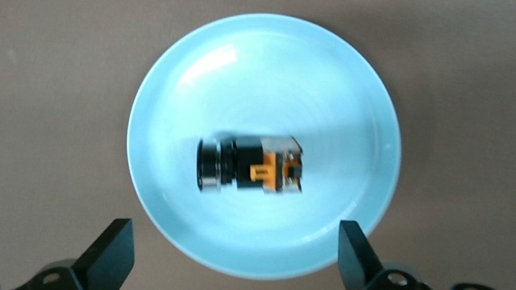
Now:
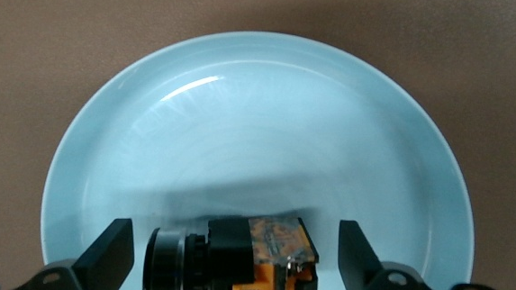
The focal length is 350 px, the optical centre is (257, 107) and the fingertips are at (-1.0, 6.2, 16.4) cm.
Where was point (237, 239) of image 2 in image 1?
[252, 143]
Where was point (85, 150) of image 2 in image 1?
[153, 96]
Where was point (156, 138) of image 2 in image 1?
[199, 85]
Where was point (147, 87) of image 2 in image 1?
[194, 52]
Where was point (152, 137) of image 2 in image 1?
[197, 84]
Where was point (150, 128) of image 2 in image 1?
[196, 79]
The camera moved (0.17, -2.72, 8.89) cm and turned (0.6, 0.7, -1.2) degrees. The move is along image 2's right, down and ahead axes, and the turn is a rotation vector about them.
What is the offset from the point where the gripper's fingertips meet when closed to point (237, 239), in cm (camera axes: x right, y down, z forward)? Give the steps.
In image 1: (252, 143)
Lens distortion: small
Without the rotation = (252, 143) rotated by (-0.6, -0.7, 1.2) degrees = (247, 147)
Disparity in y = 147 - 239 = -92 px
Pixels from centre = 147 - 107 = 40 px
Depth = (focal length × move down - pixels from centre × move ahead) / disparity = (350 × (-2.72) - 40 × 8.89) / (-92) = (-952 - 355.6) / (-92) = -1307.6 / (-92) = 14.2 cm
Right of the camera = (x - centre x) × depth / focal length = (237 - 257) × 14.2 / 350 = -0.8 cm
Down from the camera = (y - centre y) × depth / focal length = (239 - 107) × 14.2 / 350 = 5.4 cm
Offset = (right, down, depth) - fingertips = (-0.8, 5.4, 14.2) - (-1.0, 6.2, 16.4) = (0.2, -0.8, -2.2) cm
Between the fingers? maybe
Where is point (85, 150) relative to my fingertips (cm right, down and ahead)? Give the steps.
In image 1: (153, 96)
Lens distortion: small
Without the rotation = (153, 96) rotated by (-0.6, -0.7, 1.2) degrees = (149, 97)
Disparity in x = 149 - 85 = 64 px
Pixels from centre = 149 - 257 = -108 px
Depth = (focal length × move right - pixels from centre × move ahead) / disparity = (350 × 0.17 - (-108) × 8.89) / 64 = (59.5 - (-960.12)) / 64 = 1019.62 / 64 = 15.9 cm
Right of the camera = (x - centre x) × depth / focal length = (85 - 257) × 15.9 / 350 = -7.8 cm
Down from the camera = (y - centre y) × depth / focal length = (150 - 107) × 15.9 / 350 = 2.0 cm
Offset = (right, down, depth) - fingertips = (-7.8, 2.0, 15.9) - (-1.0, 6.2, 16.4) = (-6.8, -4.2, -0.5) cm
Between the fingers? no
